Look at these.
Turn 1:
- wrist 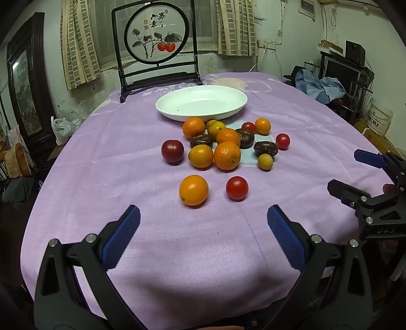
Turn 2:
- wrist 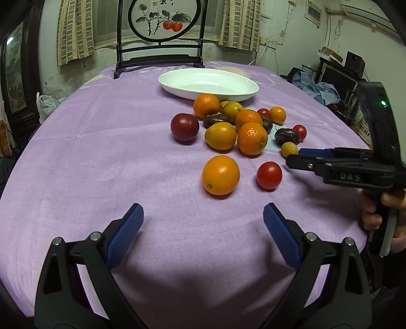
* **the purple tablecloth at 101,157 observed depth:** 17.2 cm
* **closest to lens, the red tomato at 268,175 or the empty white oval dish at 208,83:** the red tomato
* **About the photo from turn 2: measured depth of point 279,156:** 20.8 cm
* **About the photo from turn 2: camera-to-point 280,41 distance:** 101.7 cm
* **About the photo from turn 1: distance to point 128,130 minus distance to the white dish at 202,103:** -9.1 cm
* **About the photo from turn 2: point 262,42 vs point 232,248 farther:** point 262,42
